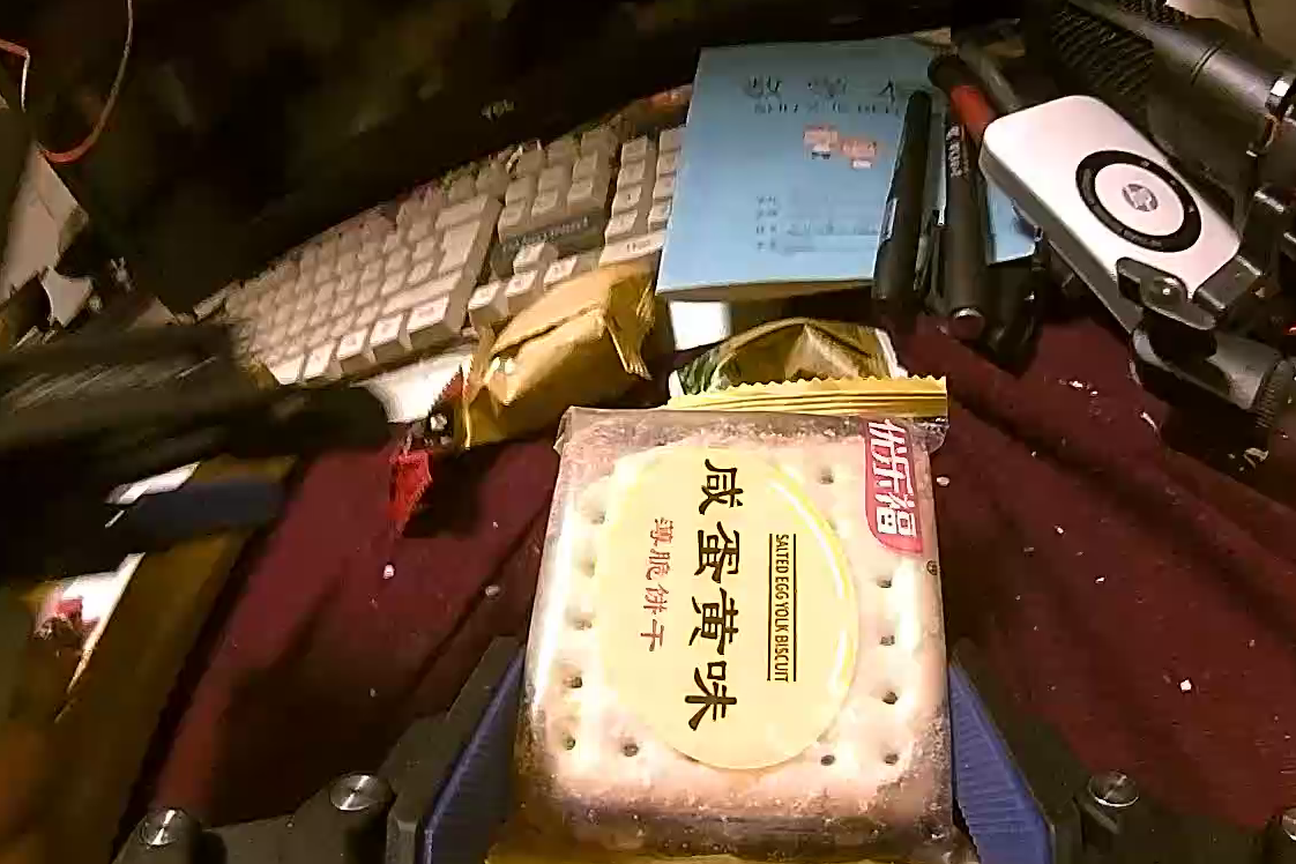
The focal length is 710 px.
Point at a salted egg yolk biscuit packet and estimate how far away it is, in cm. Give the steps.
Location: (739, 662)
Edge pixels: (532, 630), (943, 641)
Size in pixels = √((943 - 532)² + (641 - 630)²) = 411 px
Actual size ≈ 6.7 cm
Depth = focal length · actual size / size in pixels = 710 · 6.7 / 411 = 11.6 cm
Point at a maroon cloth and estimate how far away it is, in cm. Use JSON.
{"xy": [1220, 641], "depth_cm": 11.6}
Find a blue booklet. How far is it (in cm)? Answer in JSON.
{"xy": [790, 131], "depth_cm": 26.4}
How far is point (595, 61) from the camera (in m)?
0.320
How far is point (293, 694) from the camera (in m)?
0.192
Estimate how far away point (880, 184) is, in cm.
24.0
